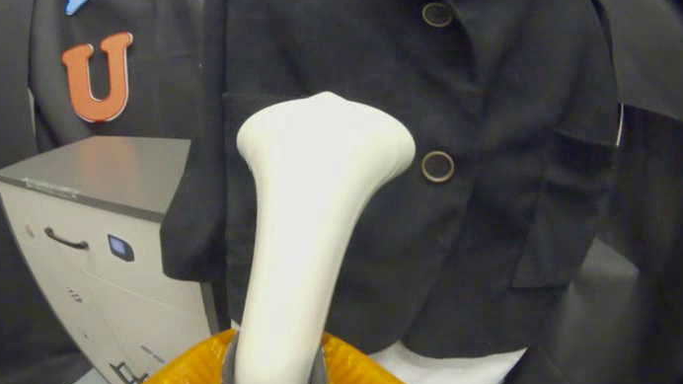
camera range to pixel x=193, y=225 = 26 centimetres
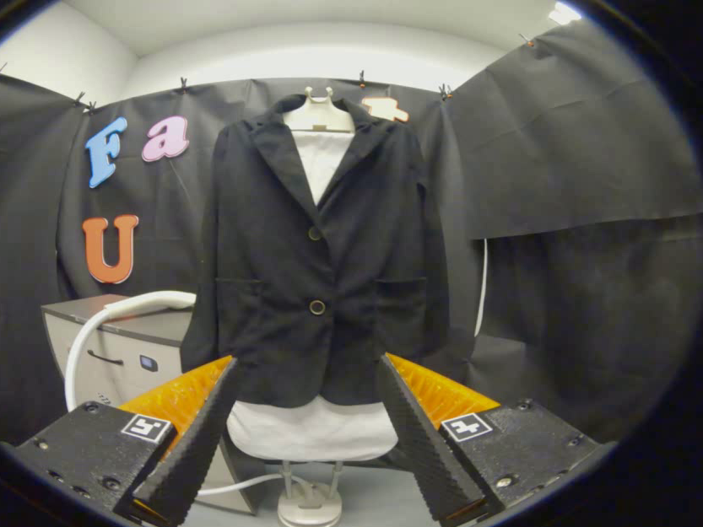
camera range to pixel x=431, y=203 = 46 centimetres
